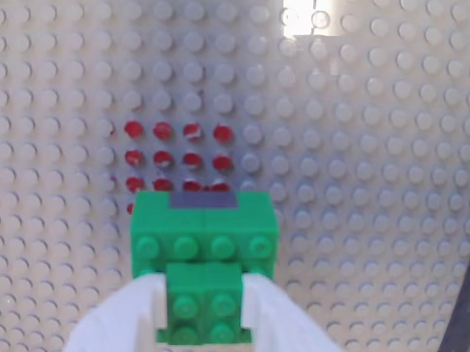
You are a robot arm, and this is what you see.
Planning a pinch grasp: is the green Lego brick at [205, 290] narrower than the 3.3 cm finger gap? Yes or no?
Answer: Yes.
